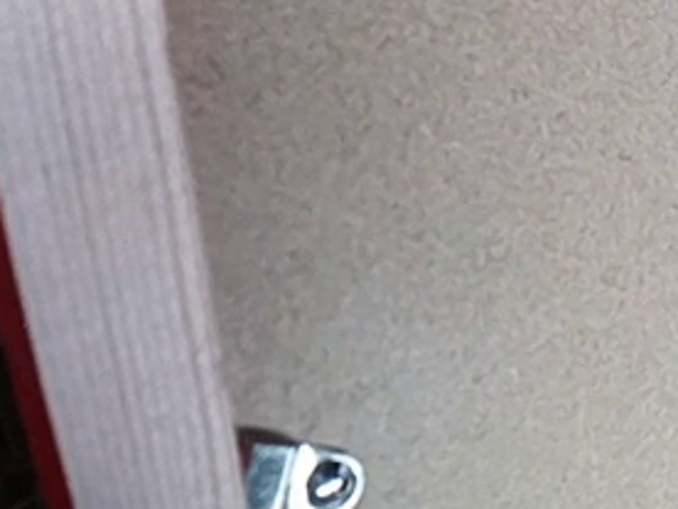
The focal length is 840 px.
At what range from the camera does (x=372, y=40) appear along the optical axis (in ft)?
0.28

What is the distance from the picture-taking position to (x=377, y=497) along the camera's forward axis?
9.6cm

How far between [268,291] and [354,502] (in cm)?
2.9

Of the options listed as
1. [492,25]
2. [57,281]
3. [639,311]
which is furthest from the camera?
[639,311]

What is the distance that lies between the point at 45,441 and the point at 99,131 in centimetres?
2.9

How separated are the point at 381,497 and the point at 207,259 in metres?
0.04

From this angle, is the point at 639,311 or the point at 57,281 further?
the point at 639,311

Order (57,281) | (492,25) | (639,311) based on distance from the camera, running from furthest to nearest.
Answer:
(639,311)
(492,25)
(57,281)

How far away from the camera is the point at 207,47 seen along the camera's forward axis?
0.250ft

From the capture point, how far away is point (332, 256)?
0.09 metres

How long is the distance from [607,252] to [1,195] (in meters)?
0.08

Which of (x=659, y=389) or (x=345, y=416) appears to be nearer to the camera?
(x=345, y=416)

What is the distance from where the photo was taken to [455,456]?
0.10 metres

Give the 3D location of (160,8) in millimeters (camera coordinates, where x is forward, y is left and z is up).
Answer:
(71, 15, 22)

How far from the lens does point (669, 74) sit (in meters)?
0.11

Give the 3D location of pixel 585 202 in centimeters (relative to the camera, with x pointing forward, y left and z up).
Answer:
(10.3, -3.1, 0.6)

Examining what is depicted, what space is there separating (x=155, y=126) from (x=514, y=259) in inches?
1.86

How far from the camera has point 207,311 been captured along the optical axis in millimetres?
78

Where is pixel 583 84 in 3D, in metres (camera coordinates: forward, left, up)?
(0.100, -0.030, 0.020)

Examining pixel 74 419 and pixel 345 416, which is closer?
pixel 74 419

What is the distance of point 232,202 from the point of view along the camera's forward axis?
80mm

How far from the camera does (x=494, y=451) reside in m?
0.10
